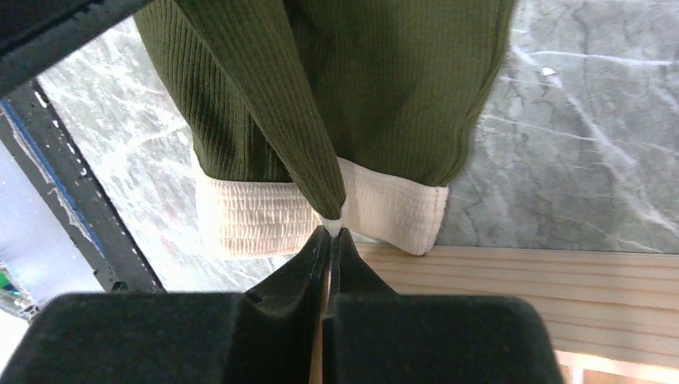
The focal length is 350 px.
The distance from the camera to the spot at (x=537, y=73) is 0.114m.
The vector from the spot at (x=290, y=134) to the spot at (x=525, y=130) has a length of 0.083m.
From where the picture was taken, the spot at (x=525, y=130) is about 0.124m away.
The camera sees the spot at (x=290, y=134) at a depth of 0.118m.
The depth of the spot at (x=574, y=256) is 0.134m.
